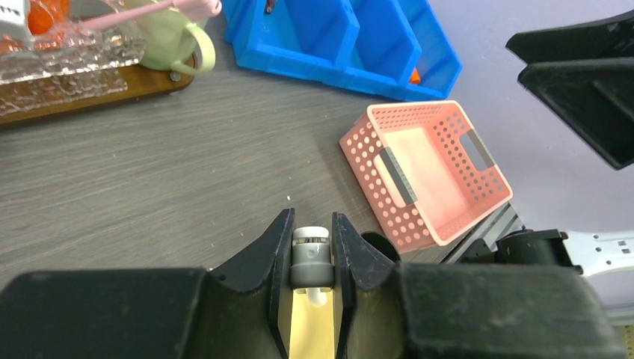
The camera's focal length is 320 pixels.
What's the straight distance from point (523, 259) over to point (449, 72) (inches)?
roughly 15.8in
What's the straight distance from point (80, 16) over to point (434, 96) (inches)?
roughly 23.3in
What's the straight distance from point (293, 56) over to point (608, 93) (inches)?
roughly 13.8in
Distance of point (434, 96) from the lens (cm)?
About 65.8cm.
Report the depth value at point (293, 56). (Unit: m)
Estimated at 0.444m.
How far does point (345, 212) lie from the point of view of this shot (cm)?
44.7cm from the camera.
